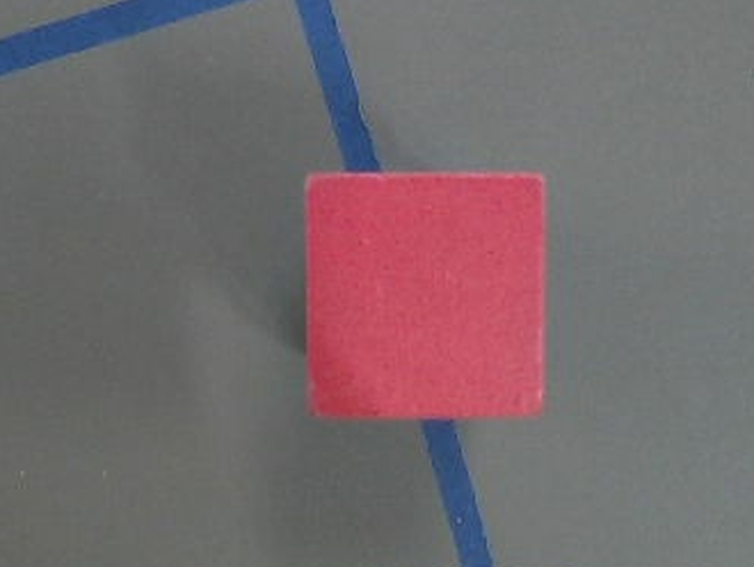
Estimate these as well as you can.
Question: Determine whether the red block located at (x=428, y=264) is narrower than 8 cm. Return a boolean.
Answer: True

